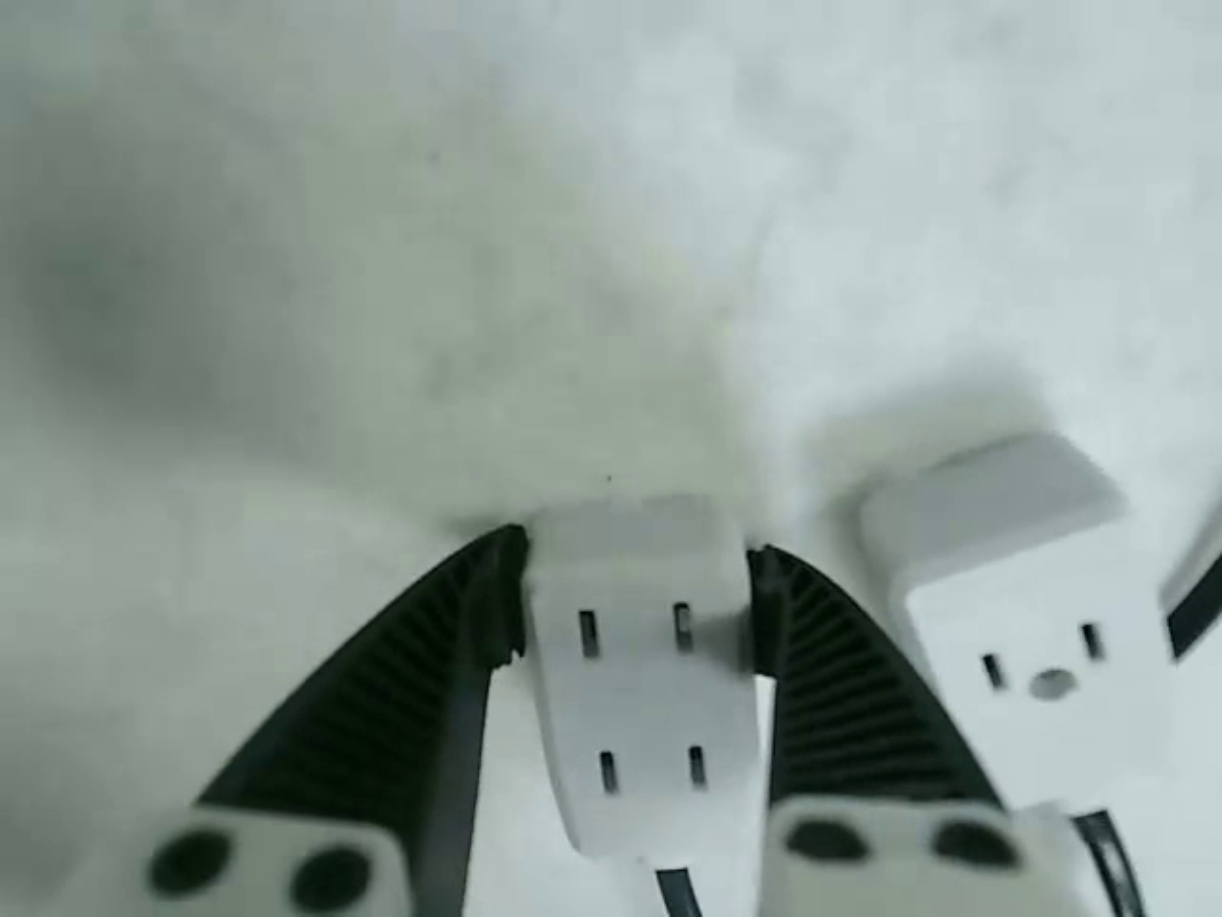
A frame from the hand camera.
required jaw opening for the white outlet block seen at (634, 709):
3.1 cm.
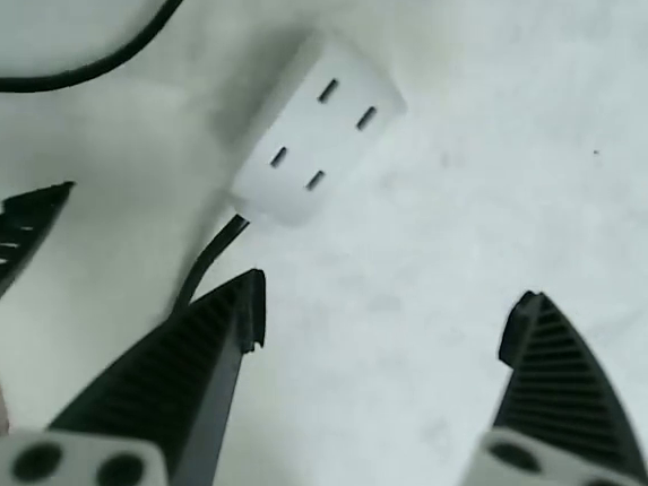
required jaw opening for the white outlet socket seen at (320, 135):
3.2 cm.
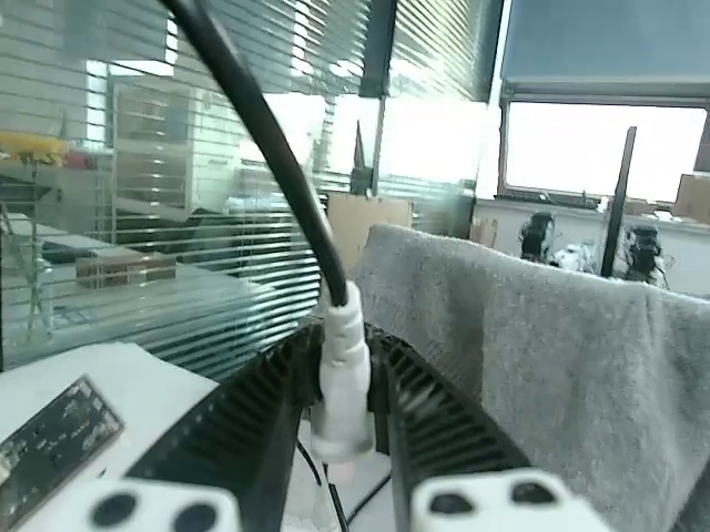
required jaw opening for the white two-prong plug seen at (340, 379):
1.2 cm.
